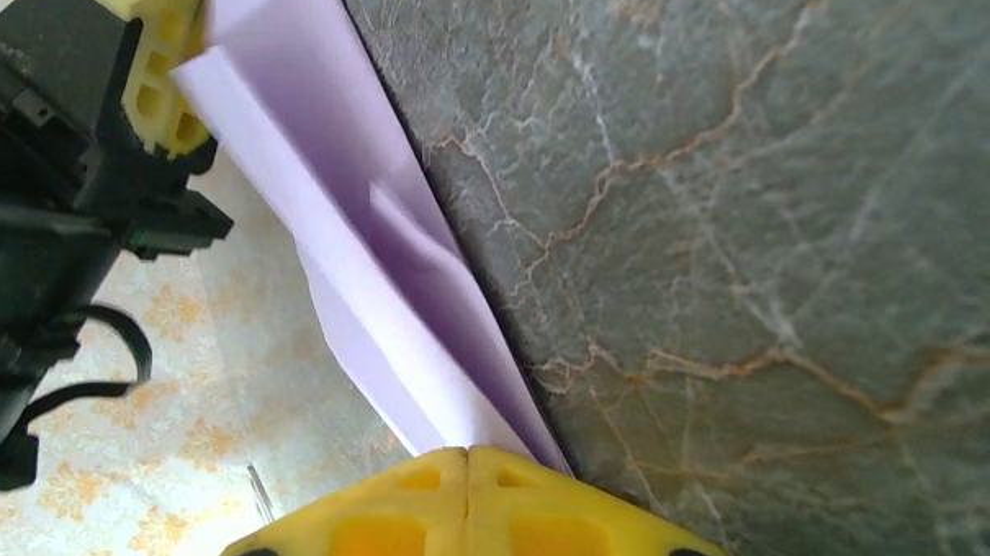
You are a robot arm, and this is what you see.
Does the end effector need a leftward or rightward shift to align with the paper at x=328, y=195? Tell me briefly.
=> Left, I think.
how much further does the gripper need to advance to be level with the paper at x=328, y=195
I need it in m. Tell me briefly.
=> It's 0.046 metres.
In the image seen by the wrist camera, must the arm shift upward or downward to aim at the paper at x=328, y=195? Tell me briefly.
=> The gripper should go up.
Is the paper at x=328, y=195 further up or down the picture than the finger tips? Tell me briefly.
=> The paper at x=328, y=195 is further up in the picture.
